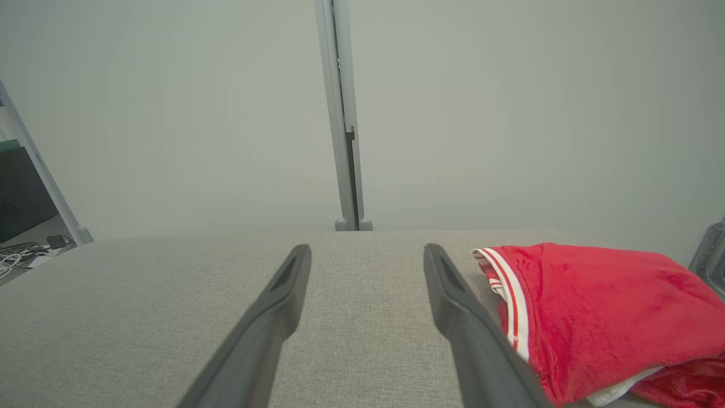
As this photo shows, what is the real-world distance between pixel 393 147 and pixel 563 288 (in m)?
0.55

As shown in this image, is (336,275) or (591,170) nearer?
(336,275)

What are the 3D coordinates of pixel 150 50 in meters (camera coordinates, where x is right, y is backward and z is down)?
(-0.532, -0.688, -0.449)

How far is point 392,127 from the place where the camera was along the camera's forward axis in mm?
705

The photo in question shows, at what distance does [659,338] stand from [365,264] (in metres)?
0.30

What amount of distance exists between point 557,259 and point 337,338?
242 millimetres

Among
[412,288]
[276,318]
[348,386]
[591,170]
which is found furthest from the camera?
[591,170]

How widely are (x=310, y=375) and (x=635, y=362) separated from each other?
252mm

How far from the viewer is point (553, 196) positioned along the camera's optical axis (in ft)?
2.40

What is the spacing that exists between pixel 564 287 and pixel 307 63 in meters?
0.69

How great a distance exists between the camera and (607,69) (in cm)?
58.5

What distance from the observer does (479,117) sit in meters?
0.67

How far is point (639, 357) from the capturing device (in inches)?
7.53

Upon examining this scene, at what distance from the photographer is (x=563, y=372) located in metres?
0.21

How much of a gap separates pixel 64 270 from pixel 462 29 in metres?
0.90

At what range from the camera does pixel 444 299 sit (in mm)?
85

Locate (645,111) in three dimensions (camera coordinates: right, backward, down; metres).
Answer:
(0.656, -0.608, -0.264)

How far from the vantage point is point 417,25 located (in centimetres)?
60.0

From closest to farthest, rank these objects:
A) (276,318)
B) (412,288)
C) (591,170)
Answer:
(276,318) → (412,288) → (591,170)

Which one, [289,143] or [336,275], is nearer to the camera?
[336,275]

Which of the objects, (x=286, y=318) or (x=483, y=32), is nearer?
(x=286, y=318)

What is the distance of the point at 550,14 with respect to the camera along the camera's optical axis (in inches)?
21.91

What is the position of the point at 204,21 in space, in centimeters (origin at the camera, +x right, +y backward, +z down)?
(-37.1, -64.9, -48.8)
